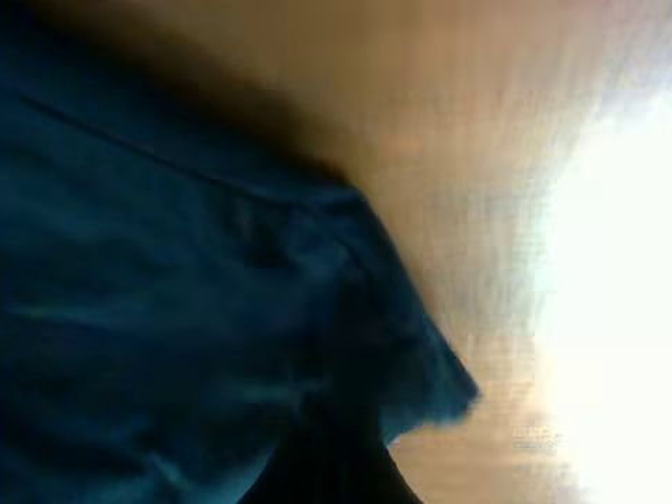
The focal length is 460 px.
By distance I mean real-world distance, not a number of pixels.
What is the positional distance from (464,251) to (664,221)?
0.034 m

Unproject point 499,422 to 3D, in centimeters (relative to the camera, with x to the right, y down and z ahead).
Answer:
(3.9, 4.1, 10.9)

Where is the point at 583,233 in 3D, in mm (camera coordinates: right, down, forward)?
(44, -3, 81)

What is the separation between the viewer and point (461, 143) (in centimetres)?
7.6

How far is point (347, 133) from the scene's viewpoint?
7.7 centimetres

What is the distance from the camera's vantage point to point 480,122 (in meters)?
0.074

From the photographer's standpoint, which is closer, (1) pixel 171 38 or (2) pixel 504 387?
(1) pixel 171 38

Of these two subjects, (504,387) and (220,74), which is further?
(504,387)

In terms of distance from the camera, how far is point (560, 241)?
8.3 cm

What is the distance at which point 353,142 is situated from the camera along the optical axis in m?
0.078

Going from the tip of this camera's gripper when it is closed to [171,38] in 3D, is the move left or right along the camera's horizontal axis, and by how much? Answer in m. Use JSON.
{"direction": "left", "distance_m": 0.025}

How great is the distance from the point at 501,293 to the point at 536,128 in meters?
0.033

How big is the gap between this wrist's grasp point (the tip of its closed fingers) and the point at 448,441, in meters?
0.039

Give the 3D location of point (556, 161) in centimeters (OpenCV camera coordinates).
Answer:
(3.6, -1.5, 7.5)

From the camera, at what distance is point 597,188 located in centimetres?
7.7

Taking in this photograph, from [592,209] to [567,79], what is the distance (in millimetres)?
23

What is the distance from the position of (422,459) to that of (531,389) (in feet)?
0.122

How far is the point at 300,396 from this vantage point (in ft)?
0.371

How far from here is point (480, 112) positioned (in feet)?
0.239

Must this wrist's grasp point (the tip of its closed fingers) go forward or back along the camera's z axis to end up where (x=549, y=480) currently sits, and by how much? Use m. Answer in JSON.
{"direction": "forward", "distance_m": 0.024}

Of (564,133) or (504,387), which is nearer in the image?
(564,133)

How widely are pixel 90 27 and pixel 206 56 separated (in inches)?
0.79

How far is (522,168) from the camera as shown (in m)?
0.077

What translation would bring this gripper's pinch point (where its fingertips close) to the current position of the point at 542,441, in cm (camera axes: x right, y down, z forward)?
(5.2, 1.2, 1.6)
